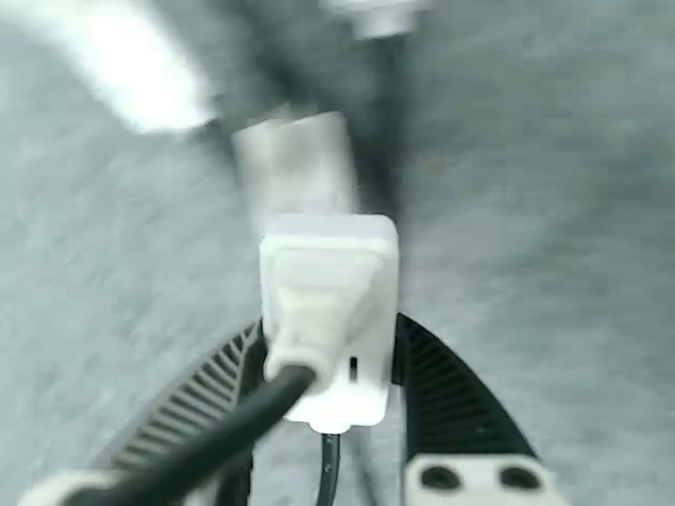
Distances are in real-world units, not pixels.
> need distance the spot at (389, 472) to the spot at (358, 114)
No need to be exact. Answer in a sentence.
In the real scene, the spot at (389, 472) and the spot at (358, 114) are separated by 142 mm, point to point.
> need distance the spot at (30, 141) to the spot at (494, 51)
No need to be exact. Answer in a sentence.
In the real scene, the spot at (30, 141) and the spot at (494, 51) are separated by 180 mm, point to point.
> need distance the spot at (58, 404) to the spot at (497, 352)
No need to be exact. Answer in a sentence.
In the real scene, the spot at (58, 404) and the spot at (497, 352) are separated by 200 mm, point to point.
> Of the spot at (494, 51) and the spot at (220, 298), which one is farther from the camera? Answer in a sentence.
Between the spot at (494, 51) and the spot at (220, 298), the one that lies farther from the camera is the spot at (220, 298).
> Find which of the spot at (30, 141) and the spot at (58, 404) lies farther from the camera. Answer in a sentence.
Seen from the camera, of the spot at (30, 141) and the spot at (58, 404) the further one is the spot at (58, 404).
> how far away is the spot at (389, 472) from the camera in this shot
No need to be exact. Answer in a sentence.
The spot at (389, 472) lies at roughly 196 mm from the camera.
